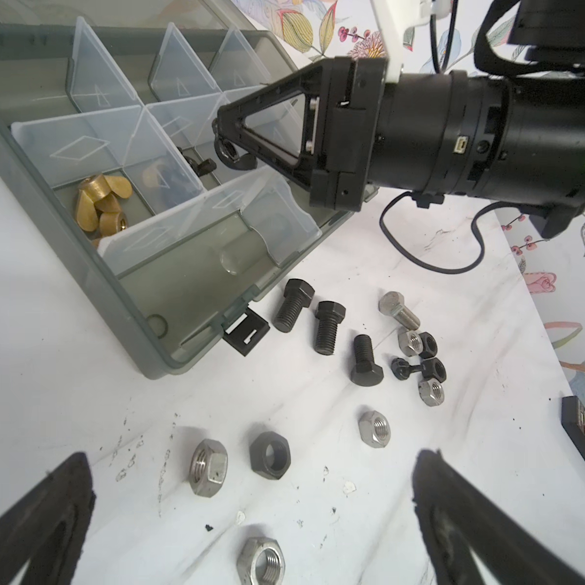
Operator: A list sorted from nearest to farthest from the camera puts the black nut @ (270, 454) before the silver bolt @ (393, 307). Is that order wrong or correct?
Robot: correct
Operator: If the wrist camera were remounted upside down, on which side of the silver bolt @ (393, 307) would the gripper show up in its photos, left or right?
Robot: right
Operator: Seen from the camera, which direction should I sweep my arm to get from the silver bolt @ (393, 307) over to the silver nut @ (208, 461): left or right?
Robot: left
